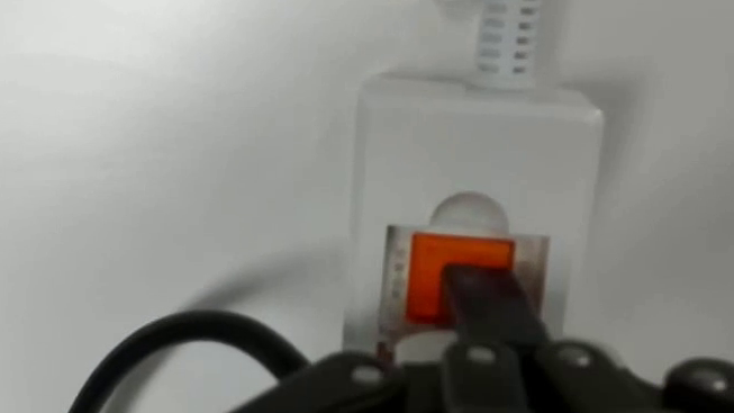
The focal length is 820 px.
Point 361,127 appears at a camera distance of 16.5cm.
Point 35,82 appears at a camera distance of 20.3cm.
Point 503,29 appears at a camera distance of 17.2cm.
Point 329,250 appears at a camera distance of 21.0cm.
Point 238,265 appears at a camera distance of 21.2cm.
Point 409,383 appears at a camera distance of 12.8cm.
